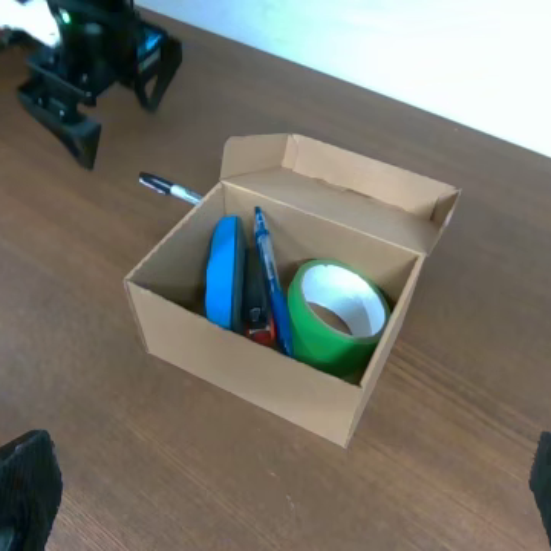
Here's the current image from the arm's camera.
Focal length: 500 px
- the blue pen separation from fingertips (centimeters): 33.9
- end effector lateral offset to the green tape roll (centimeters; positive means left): -2.4
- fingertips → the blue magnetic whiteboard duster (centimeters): 33.9
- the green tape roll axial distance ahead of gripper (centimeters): 32.4
